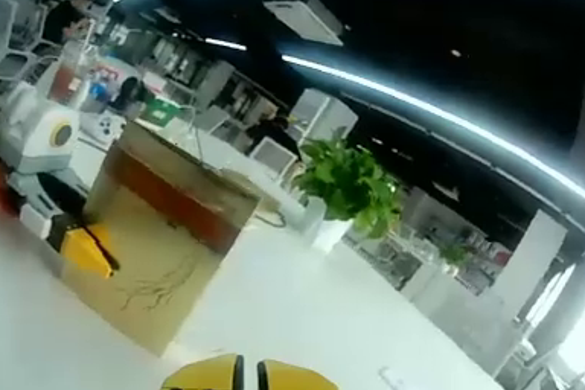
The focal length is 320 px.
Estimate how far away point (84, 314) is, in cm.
24.8
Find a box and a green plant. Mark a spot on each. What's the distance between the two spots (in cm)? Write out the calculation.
Box: pixel (172, 217), depth ≈ 23.3 cm
Green plant: pixel (342, 174), depth ≈ 85.4 cm
Difference in the image plane ≈ 29.3 cm
Depth difference = 85.4 − 23.3 = 62.1 cm
Distance = √(difference in the image plane² + depth difference²) = √(29.3² + 62.1²) = 68.7 cm
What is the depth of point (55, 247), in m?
0.232
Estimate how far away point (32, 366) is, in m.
0.166
